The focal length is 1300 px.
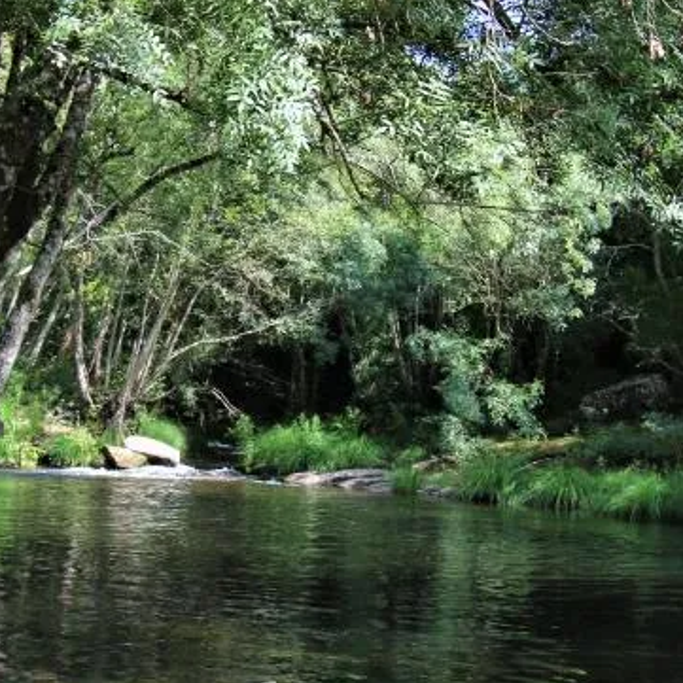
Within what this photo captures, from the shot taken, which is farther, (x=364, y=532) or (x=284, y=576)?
(x=364, y=532)

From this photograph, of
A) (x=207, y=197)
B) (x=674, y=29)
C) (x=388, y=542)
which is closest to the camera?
(x=674, y=29)

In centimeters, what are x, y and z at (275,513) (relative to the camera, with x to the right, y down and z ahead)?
(-119, 309, 2310)

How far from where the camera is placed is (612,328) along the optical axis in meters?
35.1

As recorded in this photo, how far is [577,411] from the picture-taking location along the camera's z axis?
108 feet

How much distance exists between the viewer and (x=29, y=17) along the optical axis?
637 cm

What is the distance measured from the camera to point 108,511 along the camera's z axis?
2177 cm

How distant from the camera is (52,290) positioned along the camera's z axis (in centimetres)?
3212

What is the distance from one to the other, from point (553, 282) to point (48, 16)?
25.3m

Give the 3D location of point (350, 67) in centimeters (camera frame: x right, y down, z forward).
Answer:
(6, -178, 856)

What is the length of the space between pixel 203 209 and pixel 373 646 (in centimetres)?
1888

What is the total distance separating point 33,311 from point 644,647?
26.7ft

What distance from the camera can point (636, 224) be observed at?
104ft

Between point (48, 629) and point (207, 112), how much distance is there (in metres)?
5.84

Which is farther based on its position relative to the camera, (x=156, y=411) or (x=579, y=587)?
(x=156, y=411)

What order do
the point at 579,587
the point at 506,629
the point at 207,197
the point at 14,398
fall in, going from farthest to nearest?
1. the point at 14,398
2. the point at 207,197
3. the point at 579,587
4. the point at 506,629

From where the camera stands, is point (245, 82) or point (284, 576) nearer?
point (245, 82)

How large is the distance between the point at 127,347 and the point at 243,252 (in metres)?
6.91

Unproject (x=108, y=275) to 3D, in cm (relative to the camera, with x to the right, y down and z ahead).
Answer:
(-628, -178, 3502)

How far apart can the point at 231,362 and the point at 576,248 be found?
48.1 feet

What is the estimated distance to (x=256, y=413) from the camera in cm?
4139

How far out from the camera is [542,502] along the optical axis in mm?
26224

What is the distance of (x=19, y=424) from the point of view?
32176 mm
